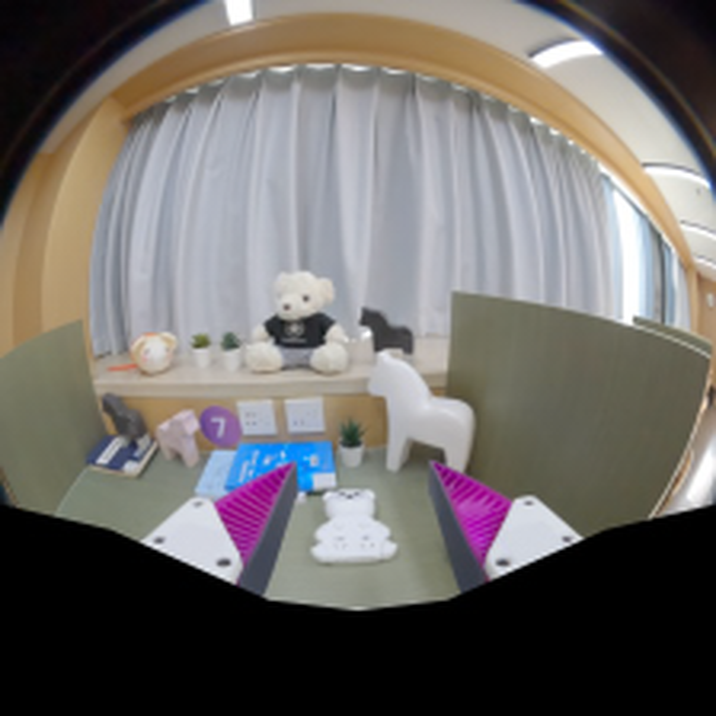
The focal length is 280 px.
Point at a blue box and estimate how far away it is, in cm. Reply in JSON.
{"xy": [314, 461], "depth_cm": 58.9}
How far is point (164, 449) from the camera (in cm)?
56.5
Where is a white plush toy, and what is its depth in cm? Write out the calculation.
Pixel: (298, 334)
Endpoints: (297, 273), (297, 365)
Apparent size = 365 - 273 = 92 px
Actual size ≈ 22.7 cm
Depth = focal length * actual size / apparent size = 280 * 22.7 / 92 = 69.1 cm
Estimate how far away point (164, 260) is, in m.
0.848
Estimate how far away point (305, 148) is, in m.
0.884
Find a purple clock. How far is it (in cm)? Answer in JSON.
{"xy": [218, 426], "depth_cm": 62.0}
